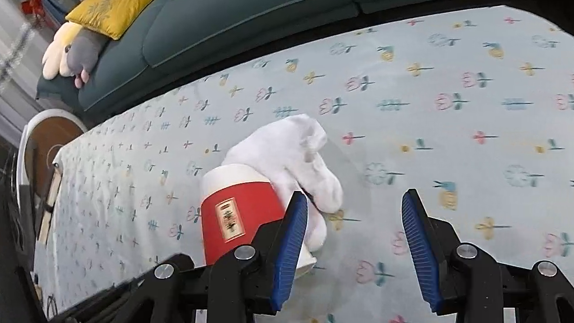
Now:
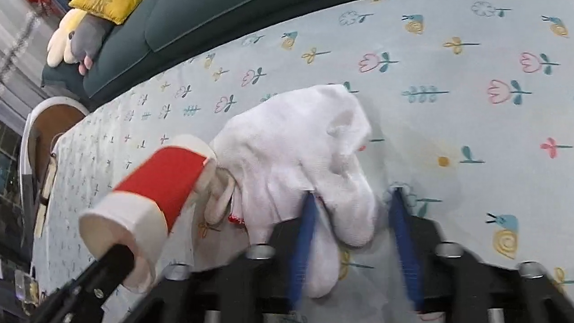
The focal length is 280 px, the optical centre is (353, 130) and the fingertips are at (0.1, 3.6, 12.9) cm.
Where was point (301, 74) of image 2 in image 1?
[303, 92]
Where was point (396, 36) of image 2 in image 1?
[373, 63]
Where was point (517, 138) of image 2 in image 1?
[456, 132]
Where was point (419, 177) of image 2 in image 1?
[388, 159]
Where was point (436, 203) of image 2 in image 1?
[400, 175]
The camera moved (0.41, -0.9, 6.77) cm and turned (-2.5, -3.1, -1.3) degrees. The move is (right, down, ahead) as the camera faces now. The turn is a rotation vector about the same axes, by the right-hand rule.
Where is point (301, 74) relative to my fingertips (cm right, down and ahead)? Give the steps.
Same point in image 1: (303, 92)
Lens distortion: small
Without the rotation = (303, 92) rotated by (2.5, 3.1, 1.3) degrees = (319, 79)
Shift in x = 319 − 301 = 18 px
Pixels from centre = 319 − 353 = -34 px
Depth = (focal length × move right − pixels from centre × move ahead) / shift = (280 × 0.41 − (-34) × 6.77) / 18 = (114.8 − (-230.18)) / 18 = 344.98 / 18 = 19.2 cm
Right of the camera ≈ -3.7 cm
Down from the camera ≈ -4.0 cm
Offset = (right, down, depth) − fingertips = (-3.7, -4.0, 19.2) − (0.1, 3.6, 12.9) = (-3.8, -7.6, 6.3) cm
Between the fingers? no
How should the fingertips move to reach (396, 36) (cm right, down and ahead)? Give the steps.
Same point in image 1: (373, 63)
Lens distortion: too large to triangulate
Estimated depth ≈ 17.3 cm
Right of the camera ≈ 2.8 cm
Down from the camera ≈ -6.1 cm
Offset = (right, down, depth) − fingertips = (2.8, -6.1, 17.3) − (0.1, 3.6, 12.9) = (2.7, -9.7, 4.4) cm
Between the fingers? no
